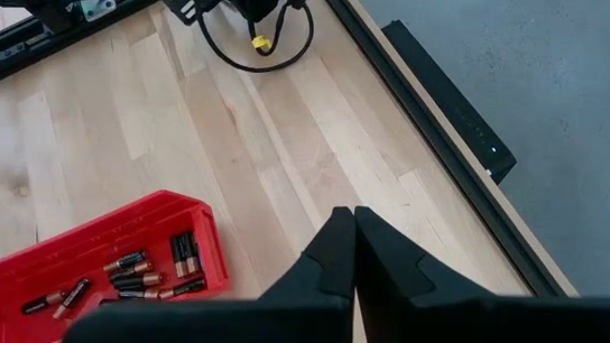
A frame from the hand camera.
lens-to-point 216,57 distance:
52 centimeters
range point 216,57 to point 523,82:
127 centimeters
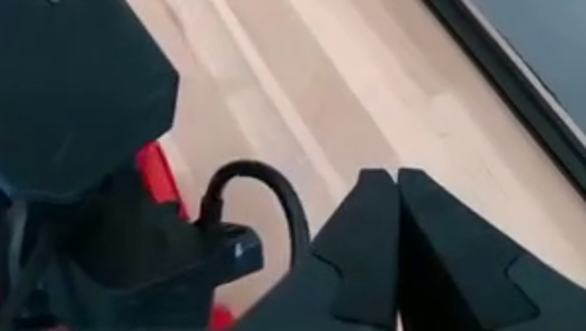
lens-to-point 311,0 distance:
55 centimeters
range point 464,318 to point 418,30:
49 centimeters
